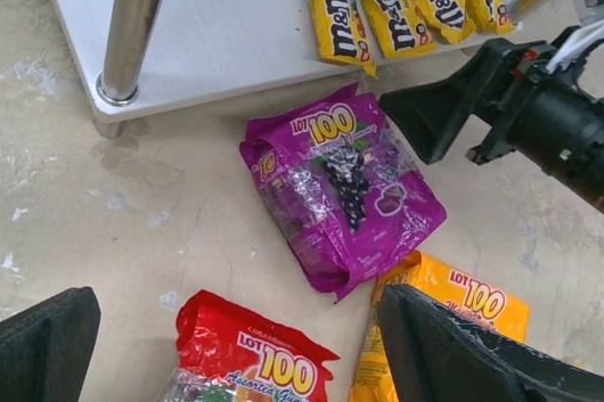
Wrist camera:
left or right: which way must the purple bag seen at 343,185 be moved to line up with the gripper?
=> left
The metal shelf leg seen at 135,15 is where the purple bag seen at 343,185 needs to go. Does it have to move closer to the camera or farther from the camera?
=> closer
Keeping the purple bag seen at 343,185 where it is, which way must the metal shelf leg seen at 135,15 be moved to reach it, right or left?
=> right
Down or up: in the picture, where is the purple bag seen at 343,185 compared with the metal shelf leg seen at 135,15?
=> down
